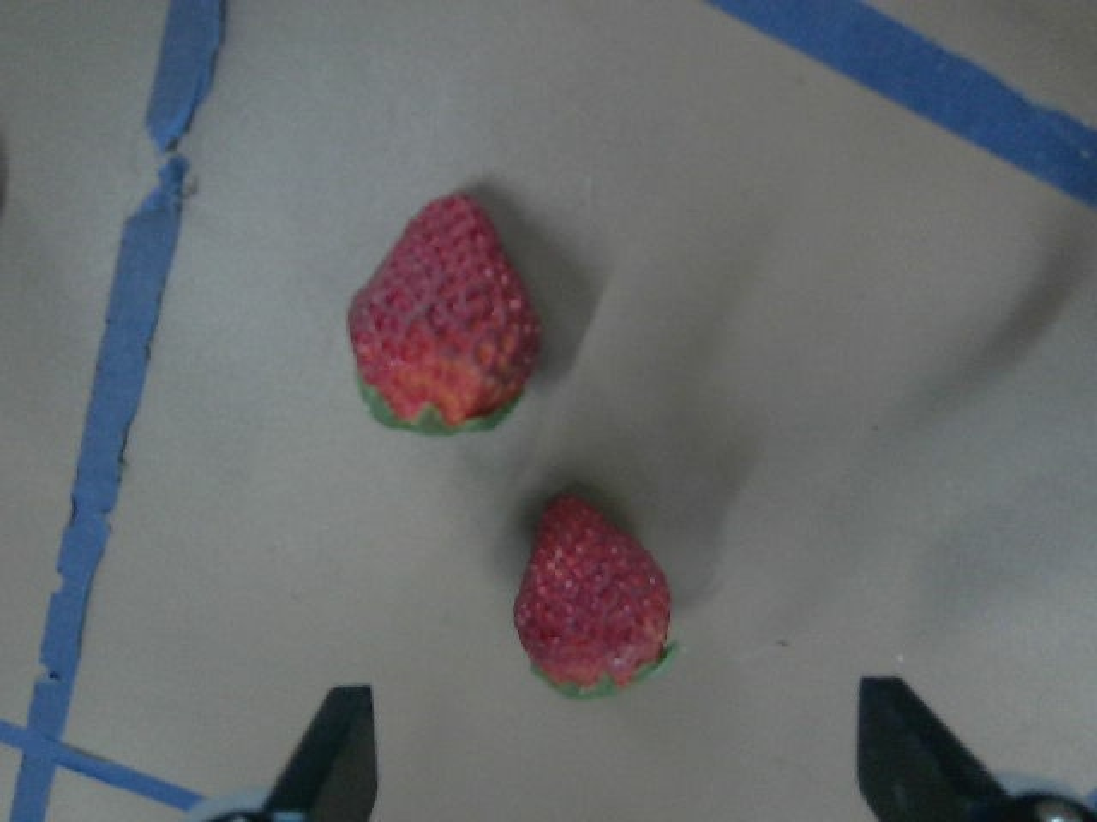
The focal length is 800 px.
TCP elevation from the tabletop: 2.1 centimeters
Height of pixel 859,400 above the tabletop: 0.0 centimeters
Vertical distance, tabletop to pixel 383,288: 2.2 centimeters
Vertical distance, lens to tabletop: 13.8 centimeters
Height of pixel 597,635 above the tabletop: 2.6 centimeters
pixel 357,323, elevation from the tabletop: 2.4 centimeters
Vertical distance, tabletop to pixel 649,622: 2.3 centimeters
